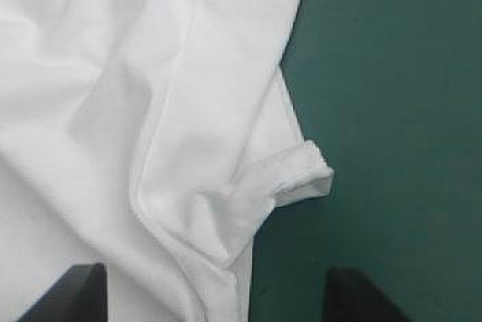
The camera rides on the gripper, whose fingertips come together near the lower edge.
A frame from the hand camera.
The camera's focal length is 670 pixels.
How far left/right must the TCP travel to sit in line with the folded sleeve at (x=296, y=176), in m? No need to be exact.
About 0.04 m to the right, I think.

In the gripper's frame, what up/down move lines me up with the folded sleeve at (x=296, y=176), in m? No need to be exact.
Shift 0.05 m down.

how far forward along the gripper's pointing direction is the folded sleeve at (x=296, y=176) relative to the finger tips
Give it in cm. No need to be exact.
18 cm forward.

